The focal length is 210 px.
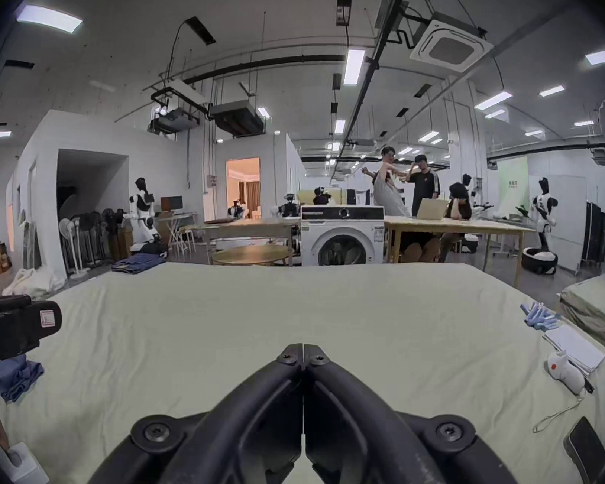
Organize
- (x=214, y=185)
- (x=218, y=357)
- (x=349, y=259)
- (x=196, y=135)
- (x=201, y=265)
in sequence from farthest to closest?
(x=214, y=185) > (x=196, y=135) > (x=349, y=259) > (x=201, y=265) > (x=218, y=357)

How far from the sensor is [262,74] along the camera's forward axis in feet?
17.200

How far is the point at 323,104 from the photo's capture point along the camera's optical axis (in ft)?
24.846

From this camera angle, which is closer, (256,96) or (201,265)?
(201,265)

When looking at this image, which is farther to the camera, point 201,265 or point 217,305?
point 201,265

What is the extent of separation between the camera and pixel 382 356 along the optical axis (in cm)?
35.6

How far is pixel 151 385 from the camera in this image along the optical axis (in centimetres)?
25.0

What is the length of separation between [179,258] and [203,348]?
12.441 ft

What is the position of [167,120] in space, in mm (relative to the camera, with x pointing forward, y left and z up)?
(4279, 3571, 3279)

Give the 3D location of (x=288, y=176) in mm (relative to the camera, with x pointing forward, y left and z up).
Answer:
(6574, 433, 2111)

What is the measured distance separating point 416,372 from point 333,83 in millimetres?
8182

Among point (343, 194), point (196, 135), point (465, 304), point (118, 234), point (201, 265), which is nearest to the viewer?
point (465, 304)

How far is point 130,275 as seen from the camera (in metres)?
0.815

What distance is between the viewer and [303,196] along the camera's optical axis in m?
7.586

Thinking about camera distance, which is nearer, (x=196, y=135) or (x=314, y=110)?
(x=196, y=135)

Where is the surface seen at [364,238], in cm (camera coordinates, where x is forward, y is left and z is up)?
(143.2, -42.8, 2.6)

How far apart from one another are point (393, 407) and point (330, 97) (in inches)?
357.61

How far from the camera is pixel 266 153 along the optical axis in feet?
20.058

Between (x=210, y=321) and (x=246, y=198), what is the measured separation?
22.299ft

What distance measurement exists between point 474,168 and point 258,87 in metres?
7.426

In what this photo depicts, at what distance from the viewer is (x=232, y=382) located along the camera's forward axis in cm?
29.5

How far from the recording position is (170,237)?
4095 millimetres

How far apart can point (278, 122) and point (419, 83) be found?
229.87 inches
